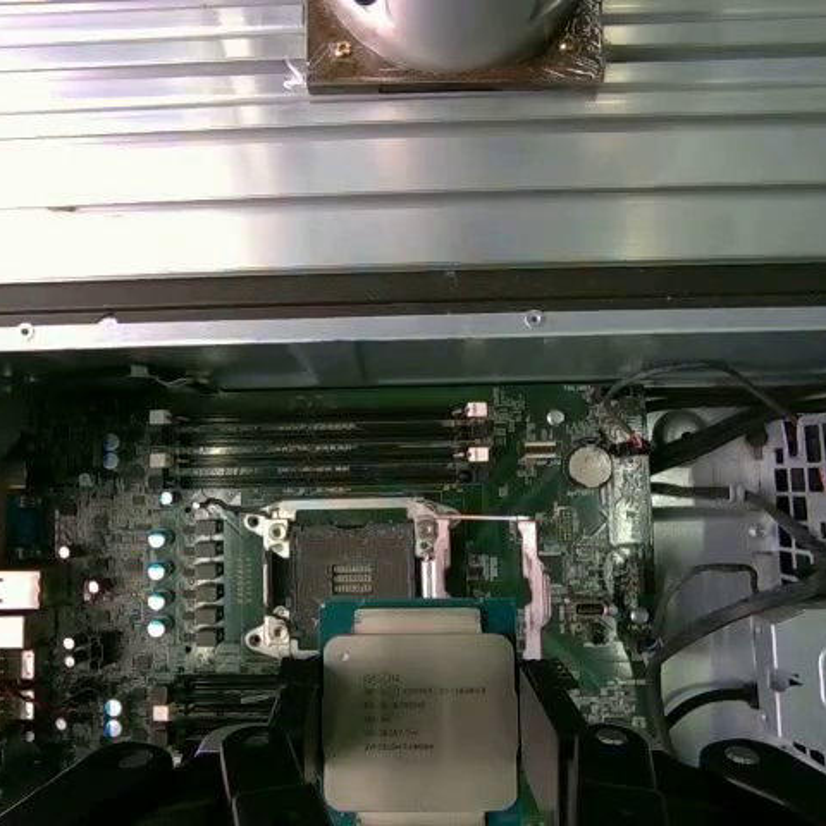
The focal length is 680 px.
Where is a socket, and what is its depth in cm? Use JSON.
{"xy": [353, 561], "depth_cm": 32.1}
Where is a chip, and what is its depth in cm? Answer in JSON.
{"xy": [419, 721], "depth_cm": 14.9}
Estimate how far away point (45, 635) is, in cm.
31.5
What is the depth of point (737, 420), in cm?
33.2
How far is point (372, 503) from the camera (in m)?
0.325
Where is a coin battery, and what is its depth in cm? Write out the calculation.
Location: (591, 462)
Edges: (565, 465), (613, 465)
Size in the image = 613 − 565 = 48 px
Physical size ≈ 2.3 cm
Depth = focal length × physical size / size in the image = 680 × 2.3 / 48 = 32.6 cm
